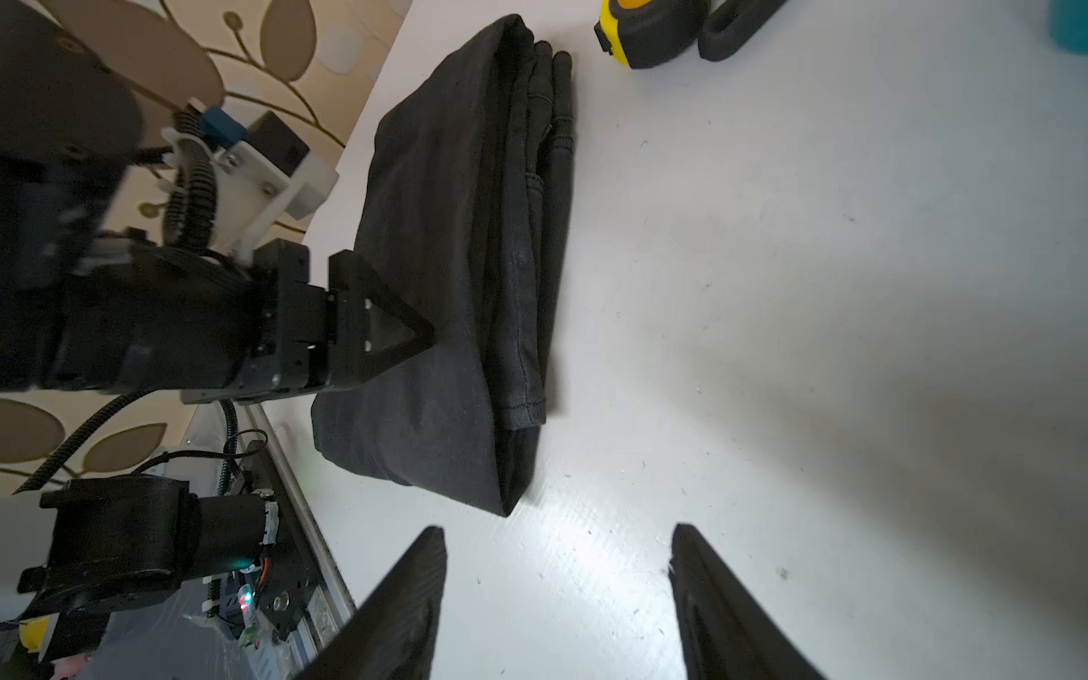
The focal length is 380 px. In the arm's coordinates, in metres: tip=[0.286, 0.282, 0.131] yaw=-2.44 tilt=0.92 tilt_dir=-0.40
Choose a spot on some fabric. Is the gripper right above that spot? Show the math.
Fabric: pixel (466, 208)
Going straight down, the gripper lands at: (671, 508)
Error right in the image ≈ -0.106 m
Error up in the image ≈ 0.175 m
Image right, in the arm's axes = (cos(yaw), sin(yaw)) = (cos(-2.44), sin(-2.44)) = (-0.764, -0.645)
Image up, in the arm's axes = (-sin(yaw), cos(yaw)) = (0.645, -0.764)
Move = error right × image right + error up × image up = -0.106 × (-0.764, -0.645) + 0.175 × (0.645, -0.764) = (0.194, -0.065) m
Target = tip + move = (0.286, 0.282) + (0.194, -0.065) = (0.480, 0.217) m
Distance to move = √(0.194² + (-0.065)²) = 0.205 m
Lined up (within 0.02 m)? 0.205 ≥ 0.02, so no
